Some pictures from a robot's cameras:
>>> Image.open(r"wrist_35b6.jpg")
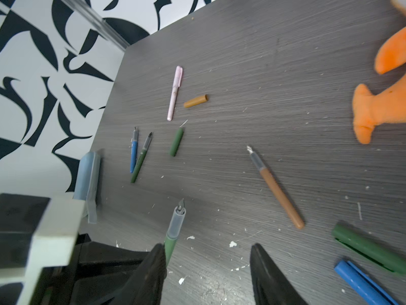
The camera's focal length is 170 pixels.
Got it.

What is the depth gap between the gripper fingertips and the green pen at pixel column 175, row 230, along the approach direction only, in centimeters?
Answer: 4.7
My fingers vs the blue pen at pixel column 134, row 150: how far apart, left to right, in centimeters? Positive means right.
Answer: -18.4
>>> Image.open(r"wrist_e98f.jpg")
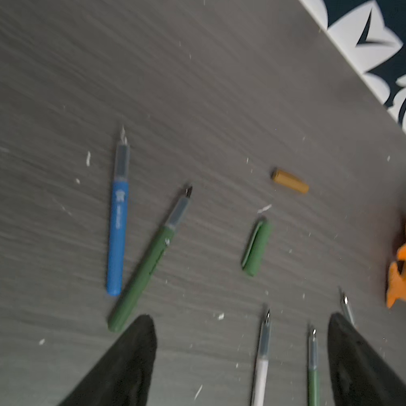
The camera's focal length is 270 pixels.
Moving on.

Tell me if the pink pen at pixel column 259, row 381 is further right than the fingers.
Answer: yes
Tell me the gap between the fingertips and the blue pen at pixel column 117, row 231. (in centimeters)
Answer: 14.6
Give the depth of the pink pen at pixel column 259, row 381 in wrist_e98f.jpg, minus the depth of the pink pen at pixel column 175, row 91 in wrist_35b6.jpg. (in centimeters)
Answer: -14.4
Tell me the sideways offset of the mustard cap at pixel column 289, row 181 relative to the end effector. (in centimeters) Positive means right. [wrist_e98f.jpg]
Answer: 6.9
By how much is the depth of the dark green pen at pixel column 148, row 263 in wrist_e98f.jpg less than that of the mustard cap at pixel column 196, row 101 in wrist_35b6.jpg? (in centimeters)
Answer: 14.1
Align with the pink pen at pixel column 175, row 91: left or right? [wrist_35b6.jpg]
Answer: left
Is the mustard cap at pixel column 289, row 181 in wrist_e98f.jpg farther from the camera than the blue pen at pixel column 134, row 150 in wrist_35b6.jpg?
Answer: no
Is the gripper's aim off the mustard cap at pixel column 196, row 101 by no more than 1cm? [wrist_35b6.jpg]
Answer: no
